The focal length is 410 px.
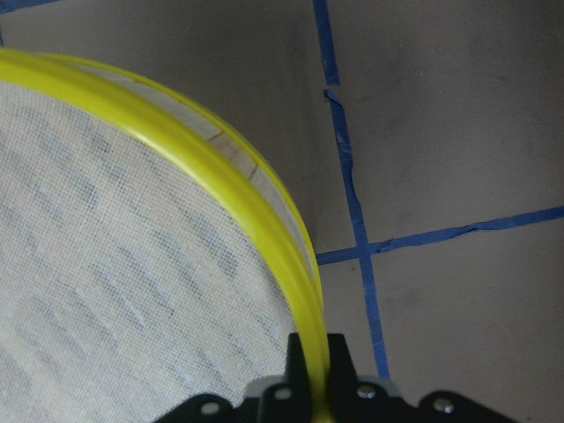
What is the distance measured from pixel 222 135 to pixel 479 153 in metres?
0.25

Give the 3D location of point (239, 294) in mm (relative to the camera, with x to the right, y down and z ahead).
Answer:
(-18, 33, 165)

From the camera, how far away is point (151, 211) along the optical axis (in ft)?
0.52

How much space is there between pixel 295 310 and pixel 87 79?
9.1cm

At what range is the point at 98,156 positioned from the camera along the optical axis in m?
0.15

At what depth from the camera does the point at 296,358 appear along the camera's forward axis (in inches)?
5.37

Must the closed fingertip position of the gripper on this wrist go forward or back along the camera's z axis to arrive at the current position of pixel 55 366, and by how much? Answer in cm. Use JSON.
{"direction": "forward", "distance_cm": 2.1}

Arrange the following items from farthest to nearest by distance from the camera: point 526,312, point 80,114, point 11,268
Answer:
point 526,312, point 11,268, point 80,114

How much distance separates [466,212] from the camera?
0.33m

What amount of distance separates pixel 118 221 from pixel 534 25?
1.059ft

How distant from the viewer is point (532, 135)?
0.32 metres

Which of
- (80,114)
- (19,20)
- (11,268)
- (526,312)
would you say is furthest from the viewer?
(526,312)

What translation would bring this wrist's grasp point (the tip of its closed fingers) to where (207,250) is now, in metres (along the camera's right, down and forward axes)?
(-0.042, -0.042, 0.000)

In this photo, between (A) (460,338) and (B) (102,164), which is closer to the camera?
(B) (102,164)

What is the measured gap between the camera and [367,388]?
0.11 meters

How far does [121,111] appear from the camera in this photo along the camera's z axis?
0.371 ft

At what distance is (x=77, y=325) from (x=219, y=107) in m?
0.19

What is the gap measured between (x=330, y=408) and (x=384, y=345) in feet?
0.81

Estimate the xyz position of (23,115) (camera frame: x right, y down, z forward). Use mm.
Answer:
(-92, -34, 145)

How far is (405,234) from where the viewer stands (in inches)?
13.15

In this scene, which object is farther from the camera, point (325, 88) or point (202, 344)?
point (325, 88)

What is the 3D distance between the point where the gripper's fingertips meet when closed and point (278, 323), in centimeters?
1.9

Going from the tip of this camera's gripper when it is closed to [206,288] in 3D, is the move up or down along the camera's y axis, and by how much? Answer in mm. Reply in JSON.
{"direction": "up", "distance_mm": 26}

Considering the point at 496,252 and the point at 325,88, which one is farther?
the point at 496,252

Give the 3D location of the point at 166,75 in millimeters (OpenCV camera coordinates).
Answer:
(-89, -103, 309)

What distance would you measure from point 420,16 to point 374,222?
0.520ft

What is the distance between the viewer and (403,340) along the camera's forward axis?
1.155ft
